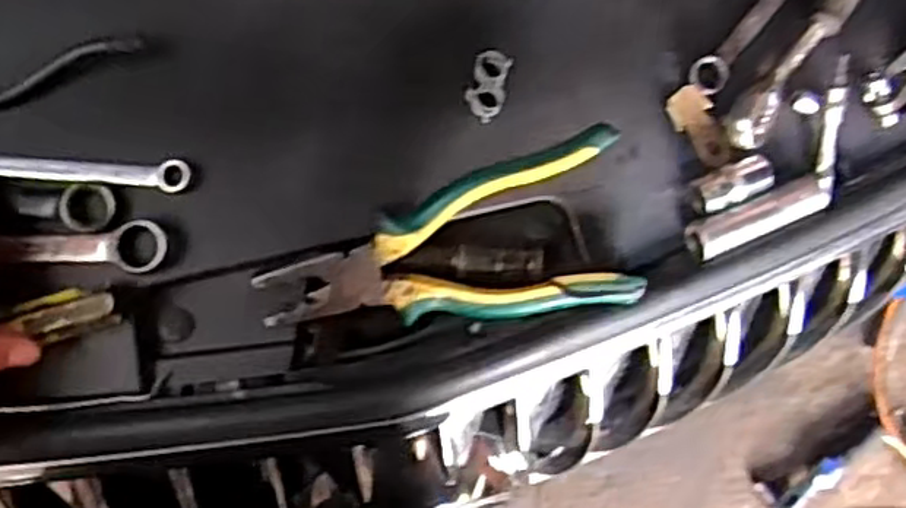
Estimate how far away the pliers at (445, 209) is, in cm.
45.1
